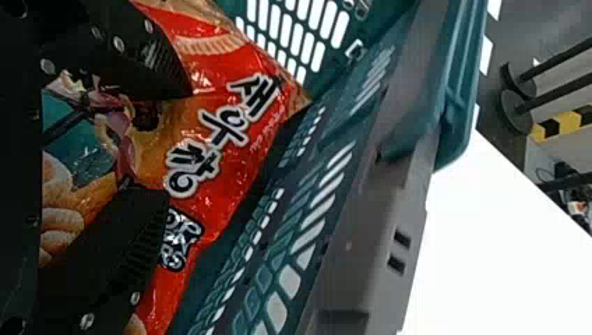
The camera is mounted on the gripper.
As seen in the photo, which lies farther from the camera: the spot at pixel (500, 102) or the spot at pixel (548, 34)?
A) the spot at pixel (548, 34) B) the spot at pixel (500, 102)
A)
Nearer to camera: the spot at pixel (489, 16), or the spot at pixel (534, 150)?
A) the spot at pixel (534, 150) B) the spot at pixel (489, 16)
A)
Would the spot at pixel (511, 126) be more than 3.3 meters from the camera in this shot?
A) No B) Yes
A)
